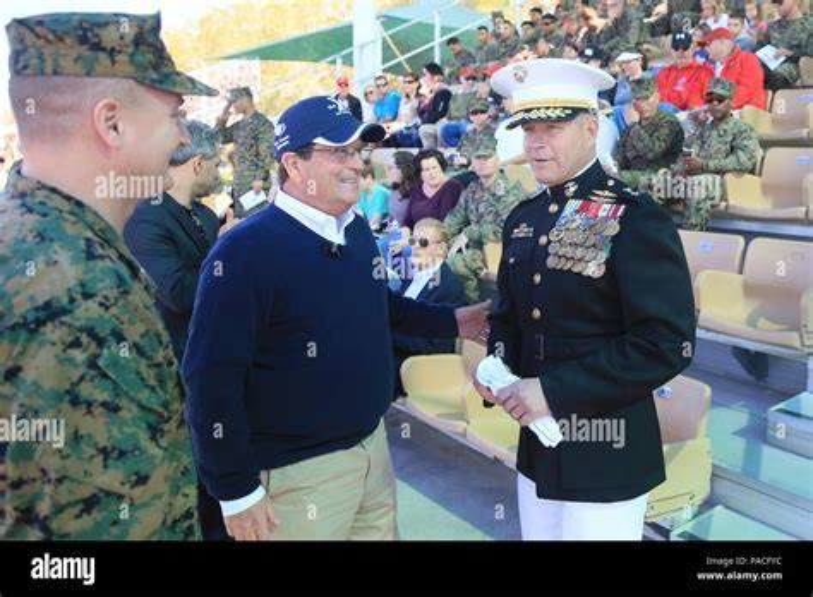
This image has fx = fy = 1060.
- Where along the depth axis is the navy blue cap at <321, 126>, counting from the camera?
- approximately 235 cm
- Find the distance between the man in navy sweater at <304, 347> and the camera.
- approximately 228 cm
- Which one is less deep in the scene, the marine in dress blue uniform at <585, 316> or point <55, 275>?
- point <55, 275>
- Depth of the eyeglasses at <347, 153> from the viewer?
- approximately 238 cm
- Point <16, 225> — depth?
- approximately 162 cm
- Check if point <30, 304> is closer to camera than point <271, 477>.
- yep
